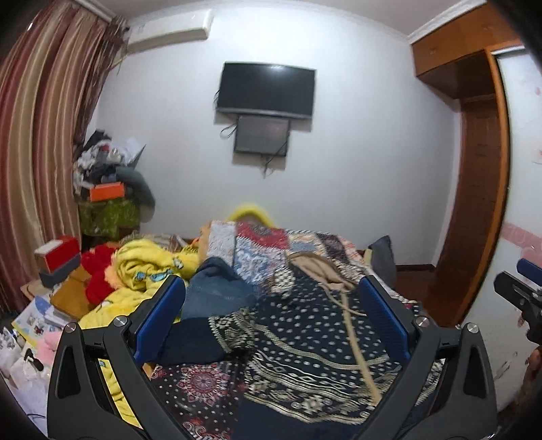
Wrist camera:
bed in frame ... 1.
